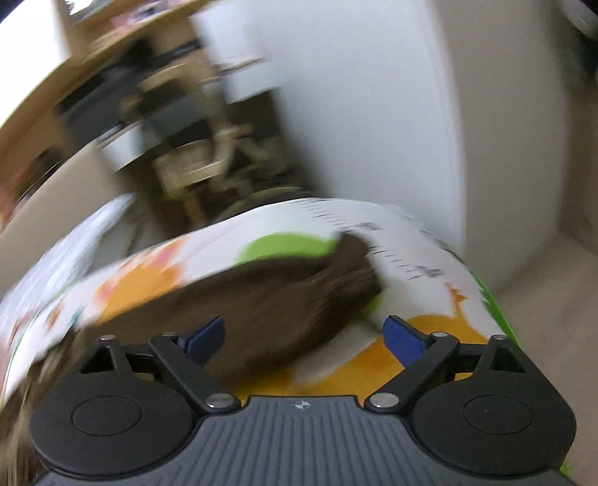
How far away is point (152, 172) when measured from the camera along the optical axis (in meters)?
1.407

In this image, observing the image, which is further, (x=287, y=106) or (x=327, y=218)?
(x=287, y=106)

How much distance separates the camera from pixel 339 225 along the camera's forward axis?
34.7 centimetres

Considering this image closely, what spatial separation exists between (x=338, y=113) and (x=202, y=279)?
0.679 metres

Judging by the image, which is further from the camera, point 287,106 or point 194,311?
point 287,106

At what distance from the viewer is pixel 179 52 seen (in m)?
1.300

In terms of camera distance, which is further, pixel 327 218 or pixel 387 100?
pixel 387 100

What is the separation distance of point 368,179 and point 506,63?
54.6cm

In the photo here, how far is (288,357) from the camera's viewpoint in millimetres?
184

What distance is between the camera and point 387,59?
0.390 metres

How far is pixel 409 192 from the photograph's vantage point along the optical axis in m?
0.611

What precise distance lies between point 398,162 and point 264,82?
0.964 meters

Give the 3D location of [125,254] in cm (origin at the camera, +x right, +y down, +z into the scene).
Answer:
(-74.6, -0.9, 100.9)

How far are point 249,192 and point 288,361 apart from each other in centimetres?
131.0

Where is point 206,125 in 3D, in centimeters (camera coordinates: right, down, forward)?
(-42.6, -57.9, 108.4)

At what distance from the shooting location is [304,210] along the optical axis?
1.252ft

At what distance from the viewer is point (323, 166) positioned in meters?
1.220
